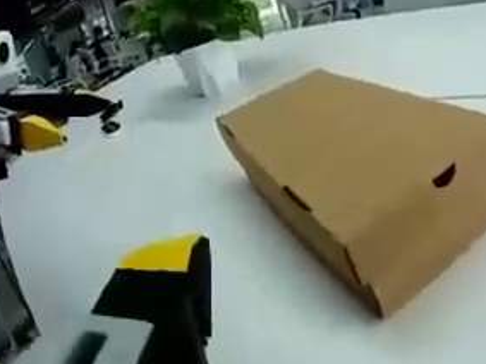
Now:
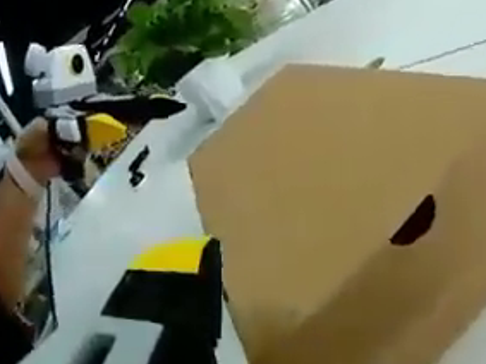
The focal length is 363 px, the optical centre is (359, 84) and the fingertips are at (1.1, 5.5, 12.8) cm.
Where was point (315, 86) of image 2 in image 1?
[342, 89]
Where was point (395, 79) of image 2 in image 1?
[410, 99]
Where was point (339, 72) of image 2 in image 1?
[363, 85]
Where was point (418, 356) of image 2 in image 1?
[403, 288]
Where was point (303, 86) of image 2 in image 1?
[331, 87]
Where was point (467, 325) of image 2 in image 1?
[445, 273]
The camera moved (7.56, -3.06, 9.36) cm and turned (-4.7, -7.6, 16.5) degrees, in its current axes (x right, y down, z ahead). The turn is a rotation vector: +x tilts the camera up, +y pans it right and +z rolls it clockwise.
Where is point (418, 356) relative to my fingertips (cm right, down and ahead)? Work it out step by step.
Match in image 1: (403, 288)
Lens distortion: too large to triangulate
Depth by eye: about 13.3 cm
Right of the camera: about 2.7 cm
Down from the camera: about 12.8 cm
Offset = (right, down, depth) - fingertips = (2.7, 12.8, 13.3) - (1.1, 5.5, 12.8) = (1.6, 7.3, 0.5) cm
Would closing now pinch that exact spot? no
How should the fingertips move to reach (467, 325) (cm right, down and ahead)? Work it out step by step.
Match in image 1: (445, 273)
Lens distortion: too large to triangulate
Depth by eye: about 15.0 cm
Right of the camera: about 5.5 cm
Down from the camera: about 12.4 cm
Offset = (right, down, depth) - fingertips = (5.5, 12.4, 15.0) - (1.1, 5.5, 12.8) = (4.4, 6.9, 2.2) cm
Would closing now pinch that exact spot? no
